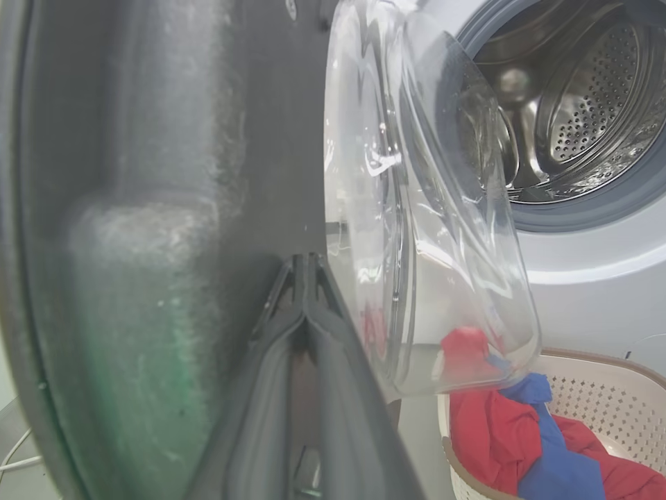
Q1. I need to know if the surface at [665, 174] is closer than 30 inches to the camera.
A1. yep

Q2. Report the depth value at the surface at [562, 23]. Answer in inches. Leave out the unit.
A2. 15.3

Q3. Give me the difference in range between the surface at [628, 456] and the surface at [640, 93], the first being farther. Answer in inches. Leave out the unit.
A3. 2.7

Q4. Guess how far the surface at [542, 460] is from the lens. Answer in inches. Leave out the unit.
A4. 18.2

Q5. So how far is the surface at [542, 460] from the surface at [651, 296]? Answer in inches. Leave out the unit.
A5. 11.4

Q6. What is the distance between the camera and the surface at [651, 296]? Answer in inches. Leave out the unit.
A6. 19.8

